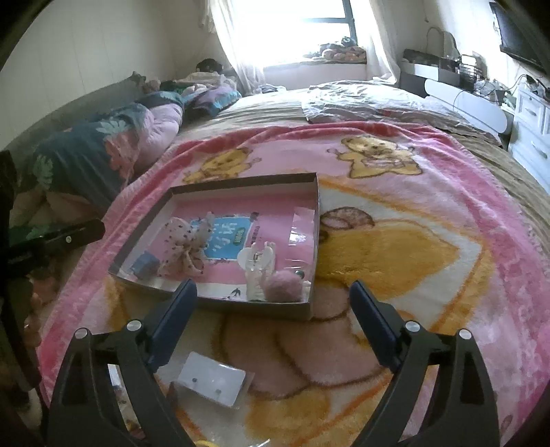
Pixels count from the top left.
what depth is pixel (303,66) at 2.030 m.
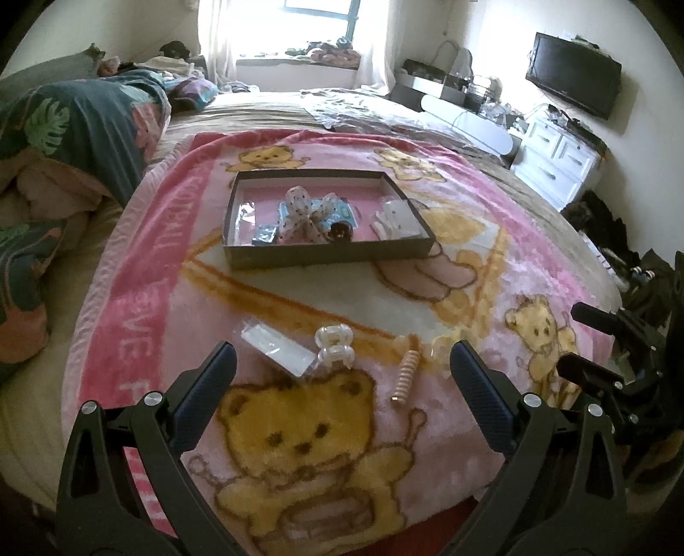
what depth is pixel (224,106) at 1.004 m.
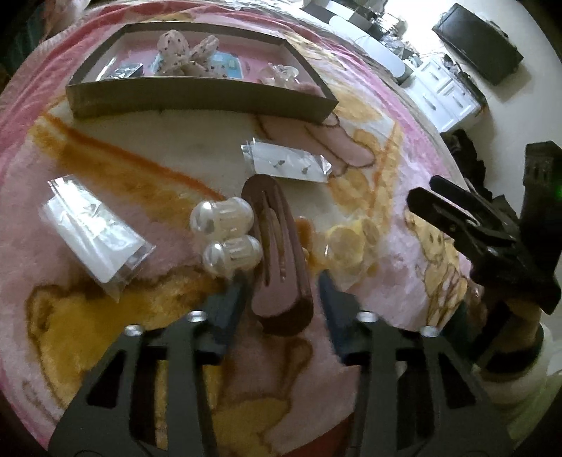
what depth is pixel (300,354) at 0.120 m.
